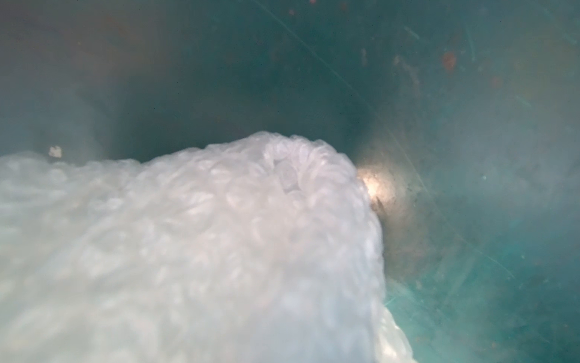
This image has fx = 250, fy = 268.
Depth of pixel (353, 97) from the viewer in mm? Tell me briefly. Its depth is about 98 mm.
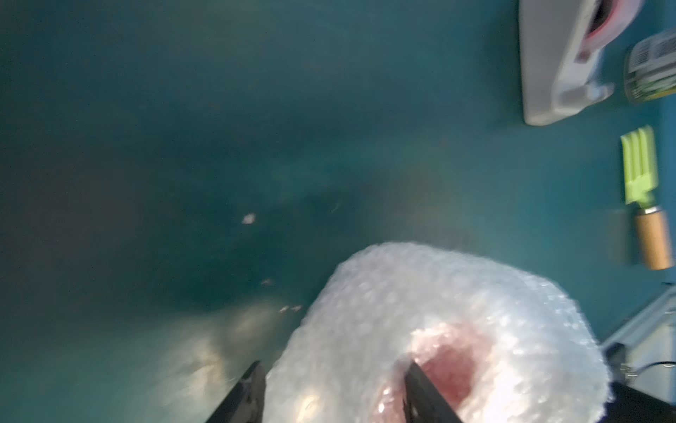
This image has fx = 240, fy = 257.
Depth of pixel (201, 361) from the viewer in mm? Tell me briefly. Its depth is about 137 mm.
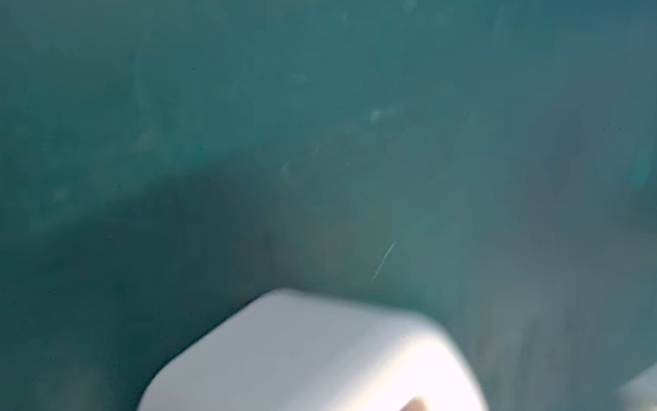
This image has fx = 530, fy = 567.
Depth of pixel (78, 223) from the viewer in mm? Tell me briefly. Its depth is about 101 mm.
